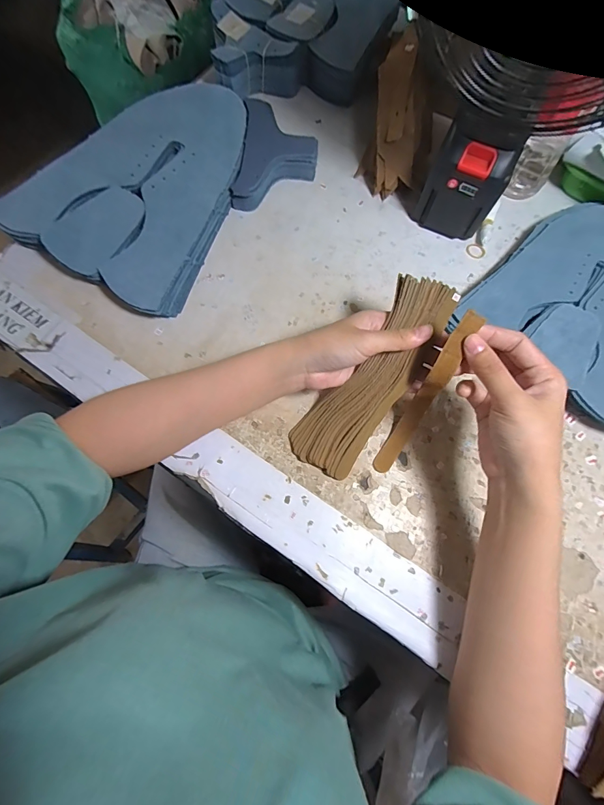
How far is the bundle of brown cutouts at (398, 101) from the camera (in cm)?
43.4
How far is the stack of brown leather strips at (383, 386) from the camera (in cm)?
33.3
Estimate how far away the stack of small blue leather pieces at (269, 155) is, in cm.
44.7
